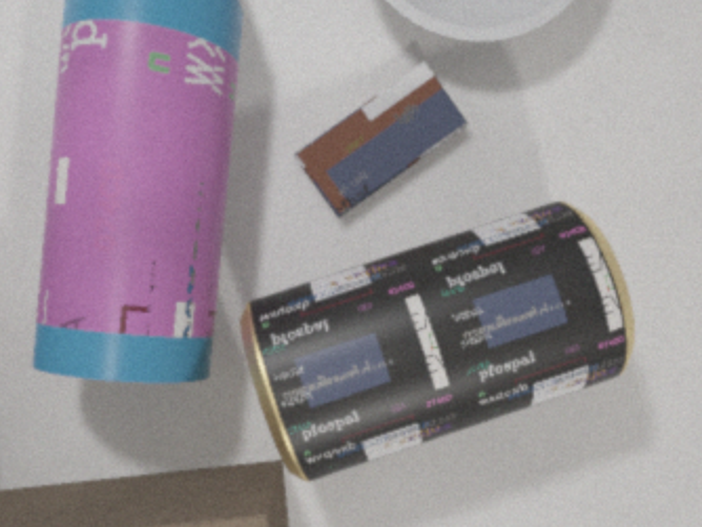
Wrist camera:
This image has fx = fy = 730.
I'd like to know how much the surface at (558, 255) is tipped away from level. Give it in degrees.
29
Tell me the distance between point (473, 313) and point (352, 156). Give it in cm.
9.0
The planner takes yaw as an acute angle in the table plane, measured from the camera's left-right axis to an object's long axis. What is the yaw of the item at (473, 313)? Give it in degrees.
18
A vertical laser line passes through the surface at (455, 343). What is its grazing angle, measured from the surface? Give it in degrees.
90
